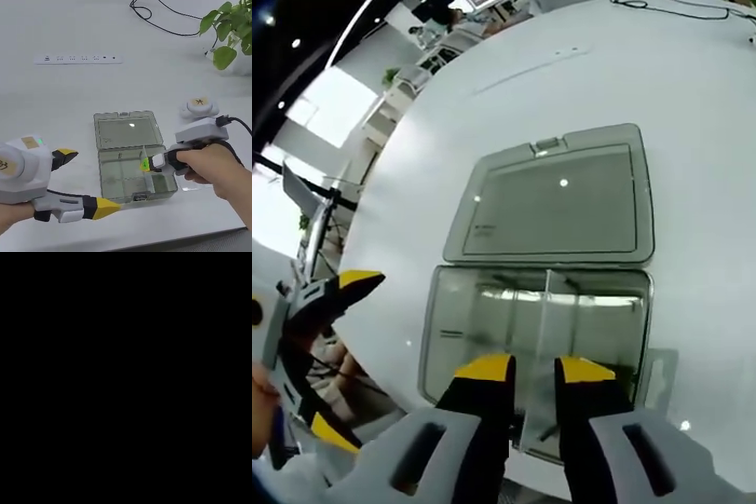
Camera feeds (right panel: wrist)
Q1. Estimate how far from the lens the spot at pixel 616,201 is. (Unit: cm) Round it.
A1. 13 centimetres.

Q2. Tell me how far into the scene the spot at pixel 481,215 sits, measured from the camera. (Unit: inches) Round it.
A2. 8 inches.

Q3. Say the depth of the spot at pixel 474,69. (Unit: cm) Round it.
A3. 50 centimetres.

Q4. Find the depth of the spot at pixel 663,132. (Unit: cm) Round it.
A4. 15 centimetres.

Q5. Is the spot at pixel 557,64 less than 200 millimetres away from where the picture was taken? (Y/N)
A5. N.

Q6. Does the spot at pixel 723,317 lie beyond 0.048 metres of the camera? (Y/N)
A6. Y.

